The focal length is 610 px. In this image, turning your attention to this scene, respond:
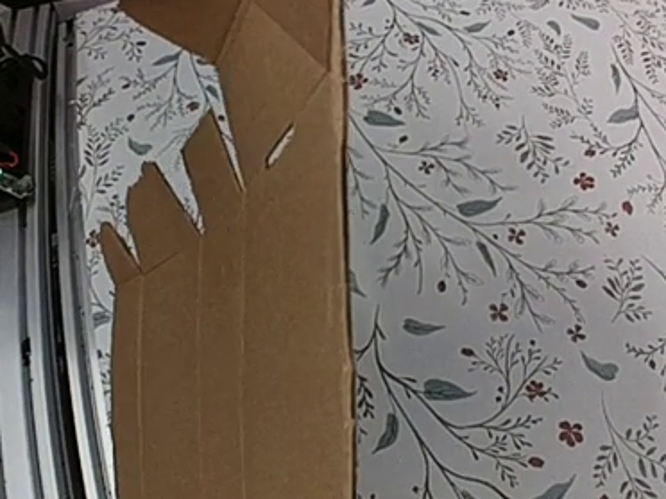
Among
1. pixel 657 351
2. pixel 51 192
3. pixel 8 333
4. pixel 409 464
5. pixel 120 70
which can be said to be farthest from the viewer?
pixel 120 70

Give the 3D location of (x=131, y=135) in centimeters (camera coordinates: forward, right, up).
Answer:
(49.6, -17.2, 9.7)

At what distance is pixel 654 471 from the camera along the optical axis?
32.8 centimetres

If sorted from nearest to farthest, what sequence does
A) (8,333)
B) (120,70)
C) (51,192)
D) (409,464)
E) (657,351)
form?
(409,464), (657,351), (8,333), (51,192), (120,70)

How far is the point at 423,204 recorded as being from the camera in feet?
1.444

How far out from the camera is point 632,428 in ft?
1.127

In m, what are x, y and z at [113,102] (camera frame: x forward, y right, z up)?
(0.519, -0.199, 0.133)

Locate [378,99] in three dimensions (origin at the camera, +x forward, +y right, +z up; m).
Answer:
(0.499, 0.038, 0.125)

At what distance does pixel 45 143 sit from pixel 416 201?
32.8 centimetres

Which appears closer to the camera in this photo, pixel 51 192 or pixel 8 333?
pixel 8 333

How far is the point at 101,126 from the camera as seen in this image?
1.660 feet

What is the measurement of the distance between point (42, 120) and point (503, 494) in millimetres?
489

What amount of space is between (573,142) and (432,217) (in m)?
0.143

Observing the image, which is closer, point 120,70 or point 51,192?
point 51,192

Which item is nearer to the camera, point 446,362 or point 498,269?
point 446,362

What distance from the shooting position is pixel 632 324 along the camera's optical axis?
0.380 m

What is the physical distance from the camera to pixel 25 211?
0.461m

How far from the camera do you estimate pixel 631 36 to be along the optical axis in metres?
0.533

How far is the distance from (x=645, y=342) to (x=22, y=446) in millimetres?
425

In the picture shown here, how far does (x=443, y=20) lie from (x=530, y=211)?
0.228 meters

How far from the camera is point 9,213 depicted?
46.1 cm

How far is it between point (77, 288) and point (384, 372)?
22.9cm

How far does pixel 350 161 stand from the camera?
0.464 m
